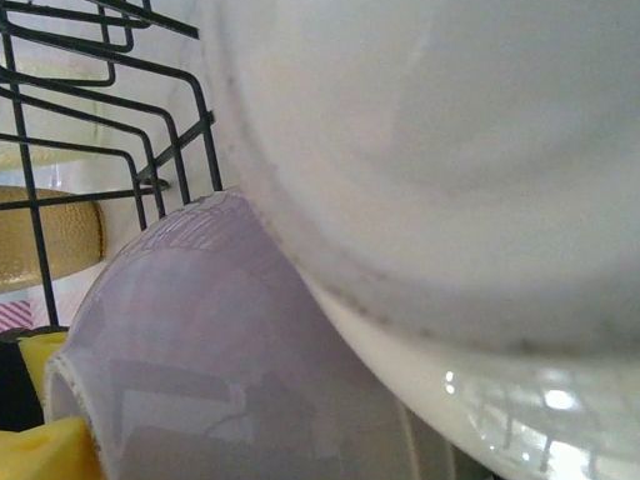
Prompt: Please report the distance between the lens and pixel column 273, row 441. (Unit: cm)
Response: 6.6 cm

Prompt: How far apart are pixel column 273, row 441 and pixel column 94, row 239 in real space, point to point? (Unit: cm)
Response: 30.9 cm

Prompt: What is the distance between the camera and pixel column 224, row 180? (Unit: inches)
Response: 8.4 in

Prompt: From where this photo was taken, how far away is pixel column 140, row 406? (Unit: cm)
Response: 7.1 cm

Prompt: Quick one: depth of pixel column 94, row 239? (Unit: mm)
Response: 335 mm

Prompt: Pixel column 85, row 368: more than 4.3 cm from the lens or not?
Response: yes

